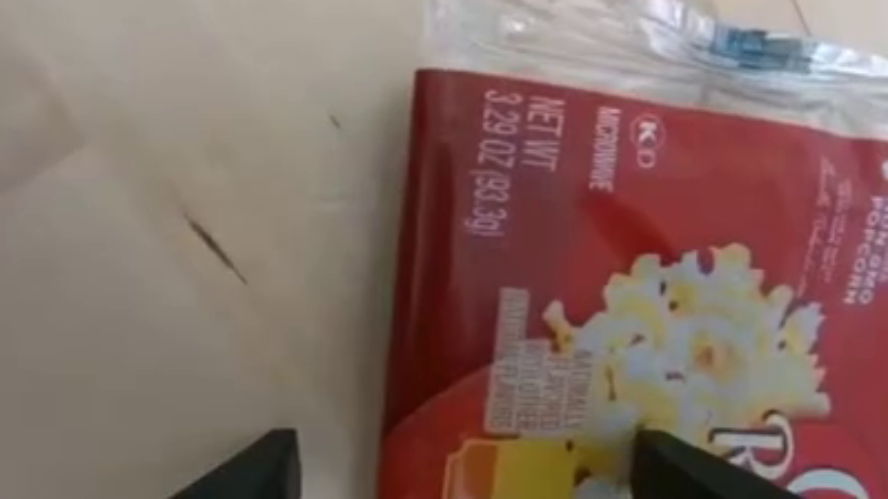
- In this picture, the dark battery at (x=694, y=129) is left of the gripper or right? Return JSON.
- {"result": null}
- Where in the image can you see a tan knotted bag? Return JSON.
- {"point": null}
